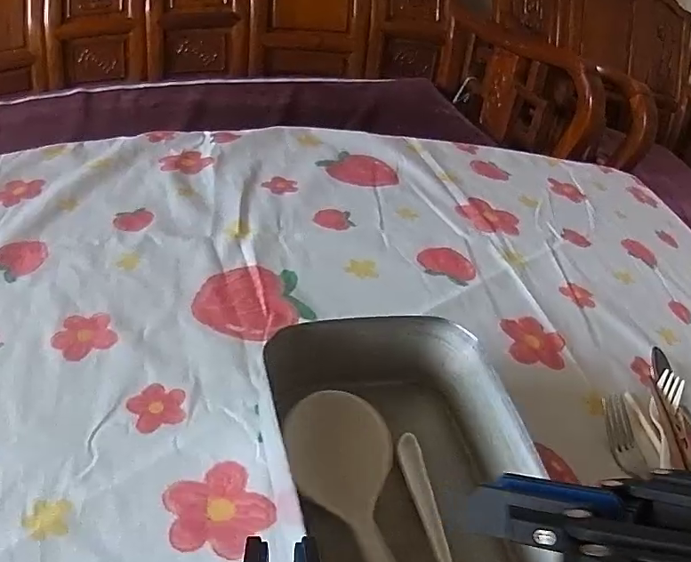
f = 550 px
Which of point <270, 470> and point <594, 228> is the camera farther from?
A) point <270, 470>
B) point <594, 228>
Answer: B
Point <341, 300> is it farther from camera than point <382, 552>?
A) No
B) Yes
Answer: B
Is point <133, 556> farther from the camera than point <395, 220>?
A) Yes
B) No
Answer: B
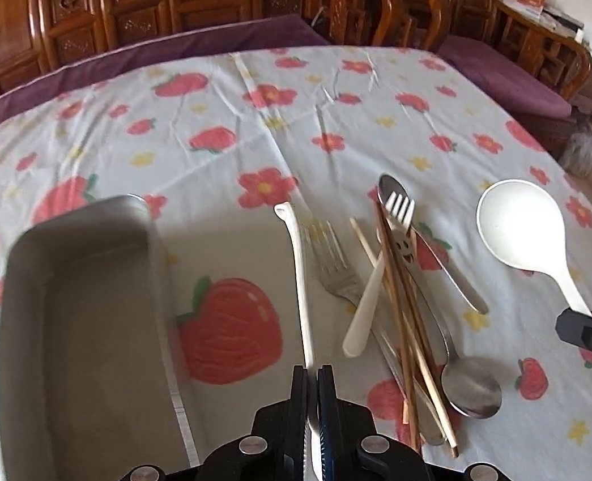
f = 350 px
Which of point <548, 433> and point <139, 128> is the camera farther from?
A) point <139, 128>
B) point <548, 433>
Answer: A
Point <306, 79> is it farther from camera than point <386, 398>?
A) Yes
B) No
Answer: A
Is point <189, 335> farther from the camera than point <502, 242>?
A) Yes
B) No
Answer: A
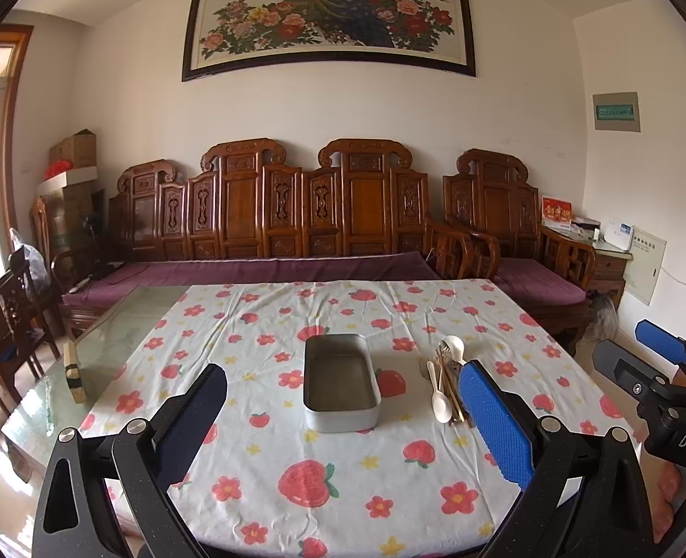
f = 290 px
Point <151, 174> is it farther from camera than point <293, 380>?
A) No
B) Yes
Answer: B
